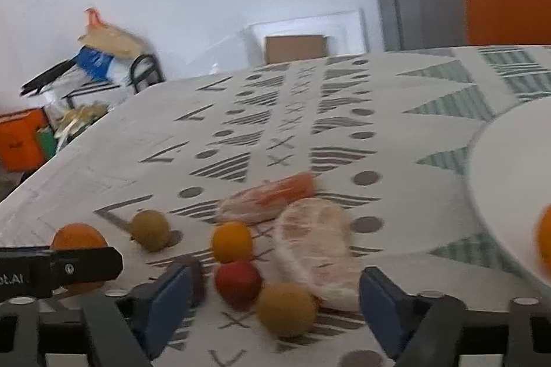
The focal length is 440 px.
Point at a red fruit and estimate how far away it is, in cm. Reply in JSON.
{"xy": [238, 280], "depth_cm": 20.8}
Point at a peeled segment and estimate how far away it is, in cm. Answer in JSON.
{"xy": [317, 251], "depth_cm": 21.8}
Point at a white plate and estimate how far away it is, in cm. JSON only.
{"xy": [531, 157], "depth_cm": 23.3}
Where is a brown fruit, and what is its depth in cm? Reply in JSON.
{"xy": [286, 309], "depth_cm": 18.7}
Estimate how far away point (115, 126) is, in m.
0.485
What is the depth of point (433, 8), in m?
1.499
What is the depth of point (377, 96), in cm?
39.1
